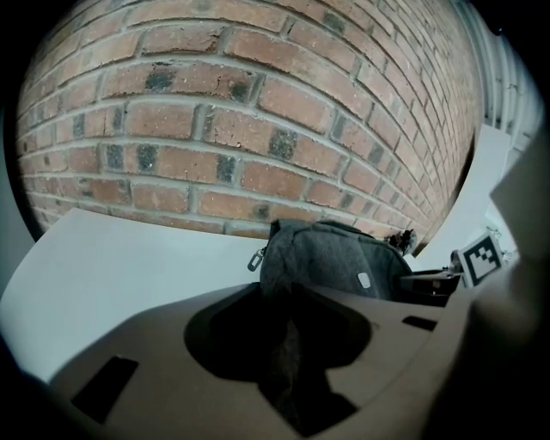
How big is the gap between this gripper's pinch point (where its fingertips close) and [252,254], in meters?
0.12

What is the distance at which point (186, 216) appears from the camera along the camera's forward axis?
0.654ft

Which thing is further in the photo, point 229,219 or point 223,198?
point 229,219

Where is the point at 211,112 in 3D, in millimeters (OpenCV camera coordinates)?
(-79, -136, 127)

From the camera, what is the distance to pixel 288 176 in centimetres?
20.4

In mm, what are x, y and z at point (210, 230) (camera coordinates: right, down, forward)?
(-120, 20, 227)

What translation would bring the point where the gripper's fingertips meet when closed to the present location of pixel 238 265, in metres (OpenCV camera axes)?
(-0.065, 0.018, 0.084)

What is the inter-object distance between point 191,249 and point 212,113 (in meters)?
0.20

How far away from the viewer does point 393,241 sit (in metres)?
0.41

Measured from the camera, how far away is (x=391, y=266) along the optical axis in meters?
0.16

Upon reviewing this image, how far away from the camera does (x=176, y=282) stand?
13.6 centimetres

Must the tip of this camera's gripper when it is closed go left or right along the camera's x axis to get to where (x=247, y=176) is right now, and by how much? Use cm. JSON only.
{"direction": "left", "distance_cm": 5.0}

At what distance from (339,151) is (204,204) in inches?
9.58

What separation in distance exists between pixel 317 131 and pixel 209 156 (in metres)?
0.16

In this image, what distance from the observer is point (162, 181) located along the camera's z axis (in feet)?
0.52

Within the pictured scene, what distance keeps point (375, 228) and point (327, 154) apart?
0.33 m

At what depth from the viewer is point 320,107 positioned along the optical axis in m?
0.15

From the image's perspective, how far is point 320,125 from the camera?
165 mm

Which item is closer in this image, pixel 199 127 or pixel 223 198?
pixel 199 127

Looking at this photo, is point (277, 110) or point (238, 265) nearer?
point (277, 110)

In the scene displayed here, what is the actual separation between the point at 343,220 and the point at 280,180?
0.643ft

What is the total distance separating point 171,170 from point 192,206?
66 mm

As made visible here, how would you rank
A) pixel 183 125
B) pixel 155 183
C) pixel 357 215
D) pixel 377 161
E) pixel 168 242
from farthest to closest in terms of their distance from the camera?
1. pixel 357 215
2. pixel 377 161
3. pixel 168 242
4. pixel 155 183
5. pixel 183 125

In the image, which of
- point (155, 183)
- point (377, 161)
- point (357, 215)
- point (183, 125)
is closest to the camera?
point (183, 125)

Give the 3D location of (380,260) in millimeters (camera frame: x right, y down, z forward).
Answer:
(168, 66, 169)

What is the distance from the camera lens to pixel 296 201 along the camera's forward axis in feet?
0.77

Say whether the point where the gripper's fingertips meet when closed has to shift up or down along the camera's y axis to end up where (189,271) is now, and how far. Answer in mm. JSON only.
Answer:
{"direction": "down", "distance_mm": 19}
